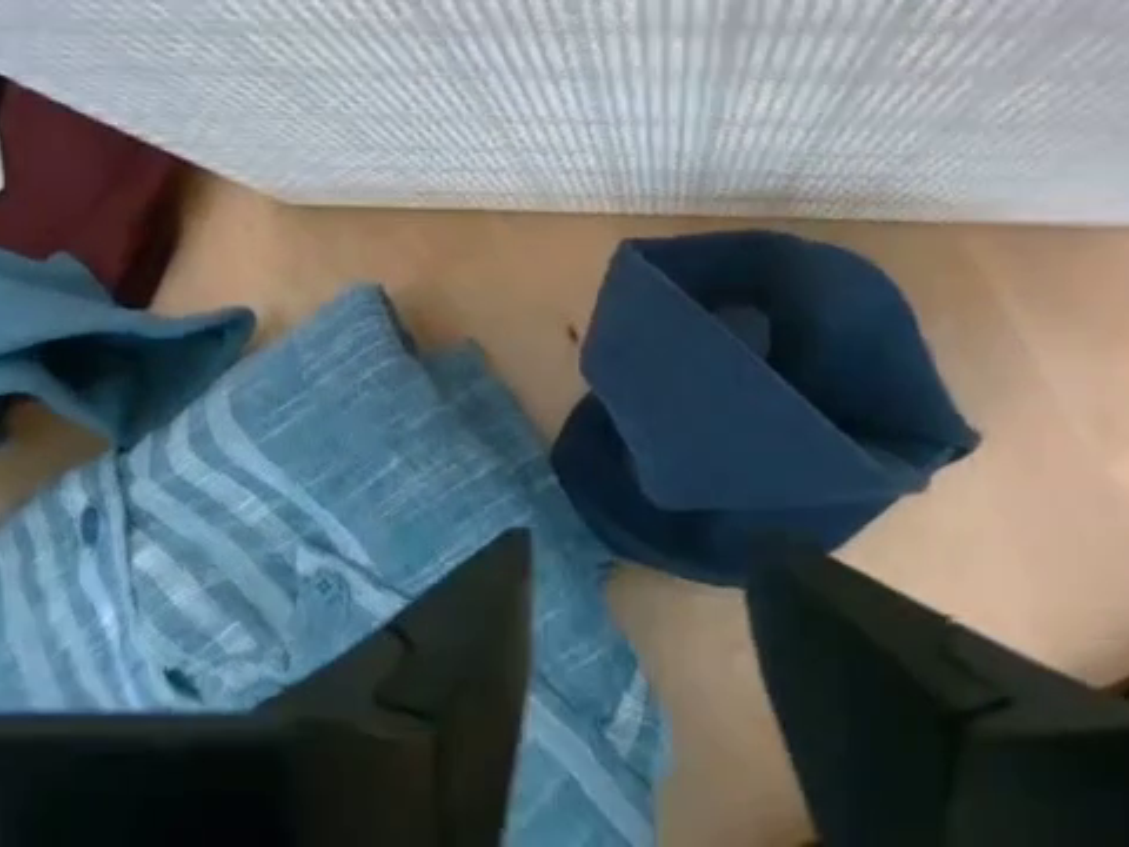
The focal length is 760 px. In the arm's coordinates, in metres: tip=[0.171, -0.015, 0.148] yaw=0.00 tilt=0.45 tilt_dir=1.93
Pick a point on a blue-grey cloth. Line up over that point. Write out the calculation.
Blue-grey cloth: at (226, 549)
Spot straight below the gripper: (665, 510)
Error right in the picture ≈ -0.133 m
Error up in the picture ≈ -0.013 m
Picture right, in the arm's axes = (cos(yaw), sin(yaw)) = (cos(0.00), sin(0.00)) = (1.000, 0.000)
Picture up, in the arm's axes = (-sin(yaw), cos(yaw)) = (0.000, 1.000)
Move = error right * picture right + error up * picture up = -0.133 * (1.000, 0.000) + (-0.013) * (0.000, 1.000) = (-0.133, -0.013) m
Target = tip + move = (0.171, -0.015) + (-0.133, -0.013) = (0.038, -0.028) m
Distance to move = sqrt((-0.133)^2 + (-0.013)^2) = 0.134 m
Lined up before moving (within 0.02 m)? 0.134 >= 0.02, so no
